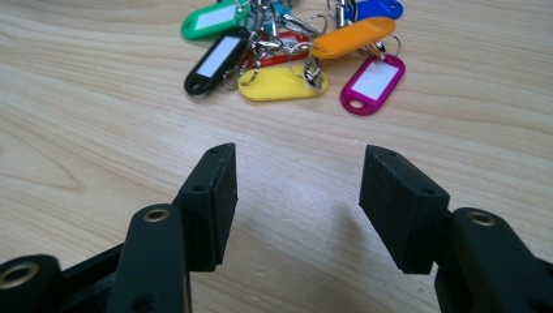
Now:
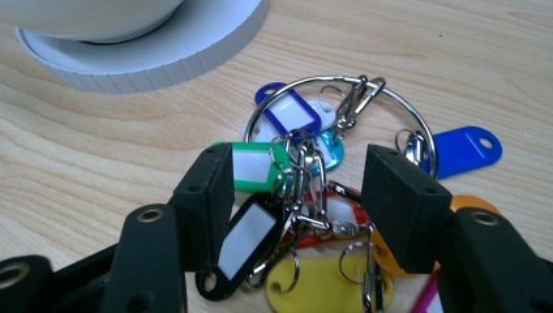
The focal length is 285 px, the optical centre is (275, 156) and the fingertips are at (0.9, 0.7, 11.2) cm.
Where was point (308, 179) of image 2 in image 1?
[264, 12]
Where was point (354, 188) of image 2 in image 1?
[298, 17]
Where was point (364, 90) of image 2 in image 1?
out of view
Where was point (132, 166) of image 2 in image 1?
[127, 35]
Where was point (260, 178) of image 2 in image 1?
[228, 18]
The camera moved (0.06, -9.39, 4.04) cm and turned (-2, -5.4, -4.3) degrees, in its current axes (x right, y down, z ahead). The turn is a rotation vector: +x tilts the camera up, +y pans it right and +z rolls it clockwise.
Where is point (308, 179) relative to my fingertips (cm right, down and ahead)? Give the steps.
Match in image 1: (264, 12)
Lens distortion: small
Corrected for the turn = (264, 12) rotated by (2, 5.4, 4.3) degrees = (302, -1)
Disparity in y = -1 - 179 = -180 px
Pixels from centre = -1 - 156 = -157 px
Depth = (focal length * move down - pixels from centre * move ahead) / disparity = (285 * (-9.39) - (-157) * 4.04) / (-180) = (-2676.15 - (-634.28)) / (-180) = -2041.87 / (-180) = 11.3 cm
Right of the camera = (x - centre x) * depth / focal length = (308 - 275) * 11.3 / 285 = 1.3 cm
Down from the camera = (y - centre y) * depth / focal length = (179 - 156) * 11.3 / 285 = 0.9 cm
From the fingertips = (right, down, depth) - fingertips = (1.3, 0.9, 11.3) - (0.9, 0.7, 11.2) = (0.4, 0.2, 0.1) cm
If I closed now, would that point be between the fingertips? yes
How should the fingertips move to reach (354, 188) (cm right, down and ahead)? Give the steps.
Match in image 1: (298, 17)
Lens distortion: small
Corrected for the turn = (298, 17) rotated by (2, 5.4, 4.3) degrees = (337, 6)
Disparity in y = 6 - 188 = -182 px
Pixels from centre = 6 - 156 = -150 px
Depth = (focal length * move down - pixels from centre * move ahead) / disparity = (285 * (-9.39) - (-150) * 4.04) / (-182) = (-2676.15 - (-606)) / (-182) = -2070.15 / (-182) = 11.4 cm
Right of the camera = (x - centre x) * depth / focal length = (354 - 275) * 11.4 / 285 = 3.2 cm
Down from the camera = (y - centre y) * depth / focal length = (188 - 156) * 11.4 / 285 = 1.3 cm
From the fingertips = (right, down, depth) - fingertips = (3.2, 1.3, 11.4) - (0.9, 0.7, 11.2) = (2.3, 0.6, 0.2) cm
If I closed now, would that point be between the fingertips? maybe
